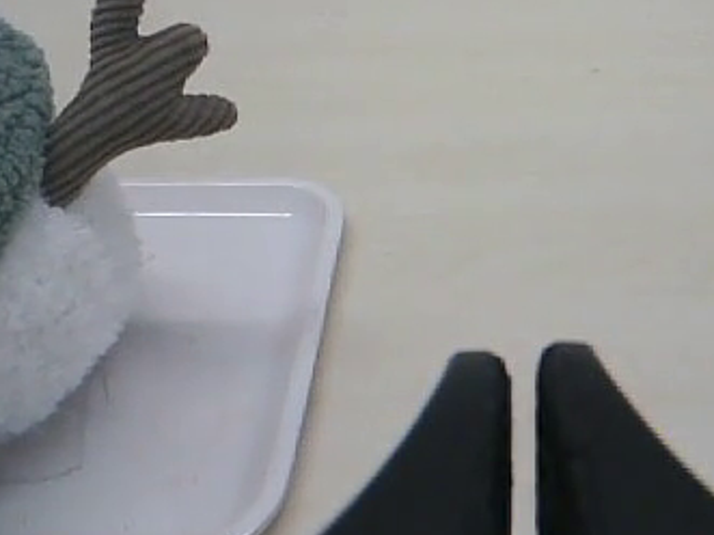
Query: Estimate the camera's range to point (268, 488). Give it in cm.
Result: The camera is 34 cm from point (268, 488).
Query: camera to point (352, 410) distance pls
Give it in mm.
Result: It's 361 mm away.
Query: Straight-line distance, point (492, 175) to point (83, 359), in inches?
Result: ~7 in
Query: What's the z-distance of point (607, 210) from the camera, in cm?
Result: 44 cm from the camera.
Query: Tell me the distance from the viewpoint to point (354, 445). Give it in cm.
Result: 35 cm, roughly.
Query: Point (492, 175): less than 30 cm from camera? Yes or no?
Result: No.
